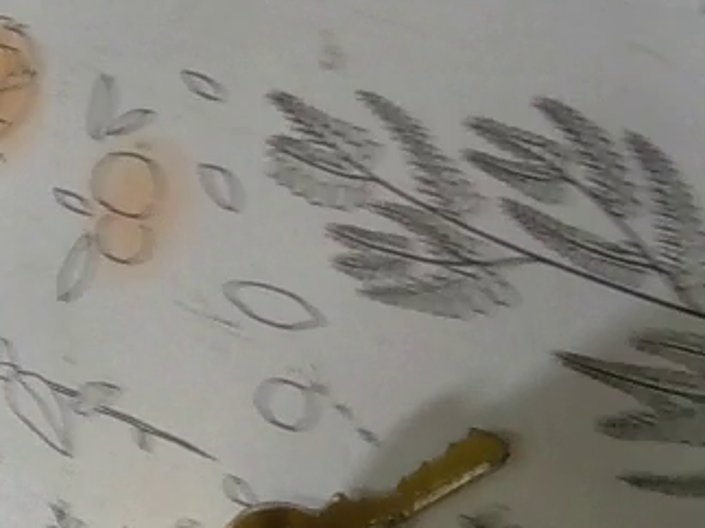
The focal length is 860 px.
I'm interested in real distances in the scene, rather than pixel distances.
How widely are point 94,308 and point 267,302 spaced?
0.022 metres

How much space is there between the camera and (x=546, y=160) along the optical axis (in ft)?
0.298

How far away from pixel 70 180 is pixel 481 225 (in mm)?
50

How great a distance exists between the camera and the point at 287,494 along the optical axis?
9.5cm

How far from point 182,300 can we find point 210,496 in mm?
23

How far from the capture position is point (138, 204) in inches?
3.95

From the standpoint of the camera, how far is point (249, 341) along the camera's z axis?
0.097 m

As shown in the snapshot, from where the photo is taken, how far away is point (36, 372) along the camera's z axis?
0.336 ft

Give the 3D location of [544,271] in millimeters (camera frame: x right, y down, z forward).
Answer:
(20, 1, 91)

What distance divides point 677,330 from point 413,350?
0.086 feet

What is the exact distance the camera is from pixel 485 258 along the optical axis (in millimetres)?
92

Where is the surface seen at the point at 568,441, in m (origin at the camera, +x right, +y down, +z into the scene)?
(0.022, 0.018, 0.090)

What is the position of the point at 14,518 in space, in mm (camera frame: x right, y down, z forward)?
(-43, 32, 103)

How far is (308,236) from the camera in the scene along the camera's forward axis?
0.096 m

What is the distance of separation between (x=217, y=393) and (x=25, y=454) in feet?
0.089

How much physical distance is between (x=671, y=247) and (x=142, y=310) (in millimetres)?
58

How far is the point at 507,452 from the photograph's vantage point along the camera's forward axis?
0.091m

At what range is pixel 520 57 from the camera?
92mm
